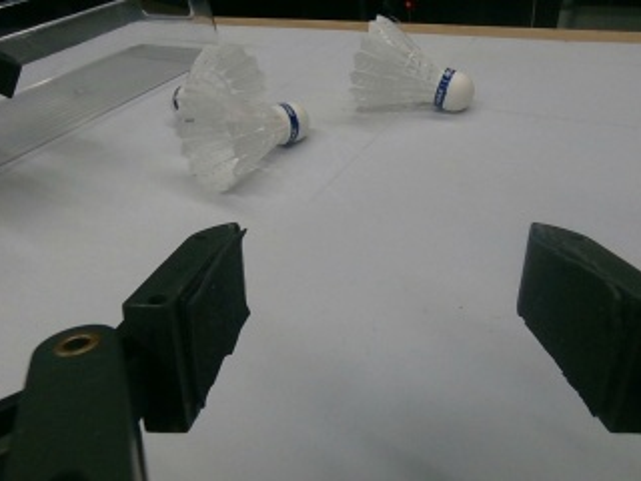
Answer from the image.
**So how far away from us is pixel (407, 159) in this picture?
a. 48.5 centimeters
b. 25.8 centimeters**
b

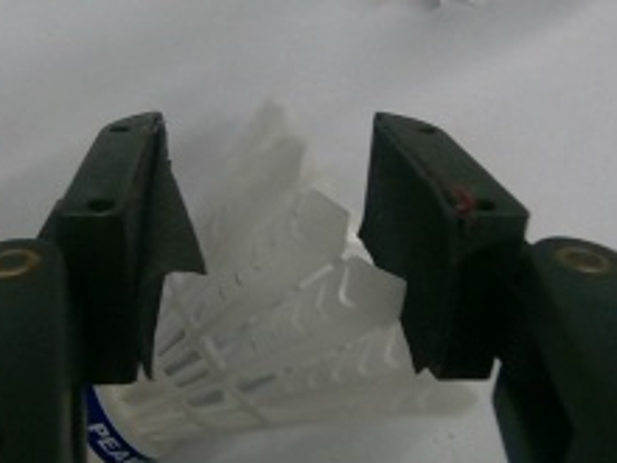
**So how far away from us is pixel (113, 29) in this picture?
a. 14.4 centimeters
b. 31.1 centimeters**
a

